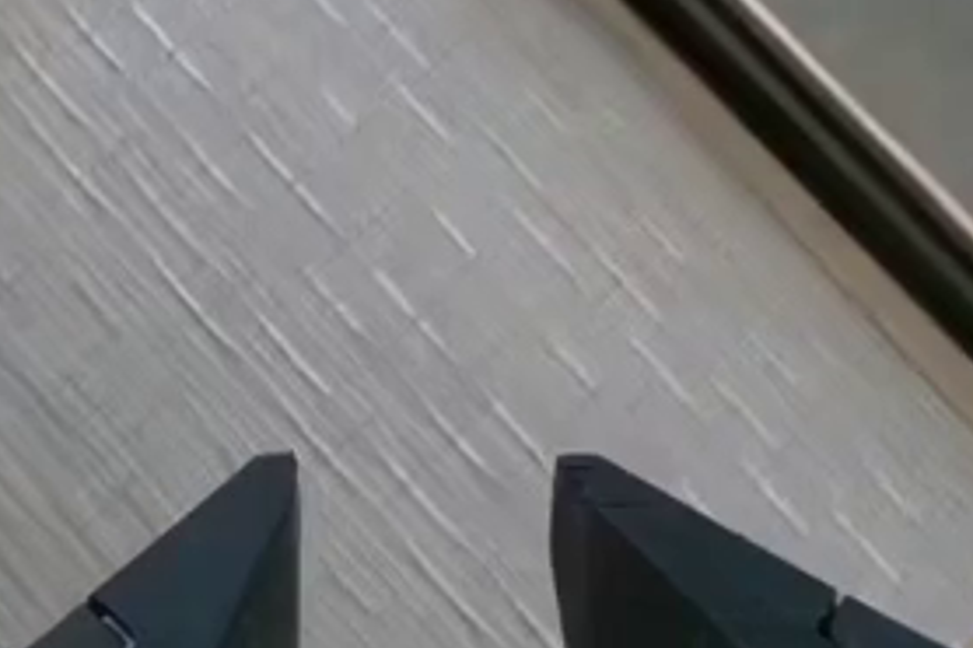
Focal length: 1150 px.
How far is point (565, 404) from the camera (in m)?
0.355
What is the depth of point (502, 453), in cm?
34.7
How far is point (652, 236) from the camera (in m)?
0.374
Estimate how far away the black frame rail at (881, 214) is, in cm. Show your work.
Actual size: about 2.9 cm
Endpoints: (856, 240), (921, 176)
Apparent size = sqrt((921 - 856)^2 + (240 - 176)^2) = 91 px
Depth = focal length * actual size / apparent size = 1150 * 2.9 / 91 = 36.6 cm
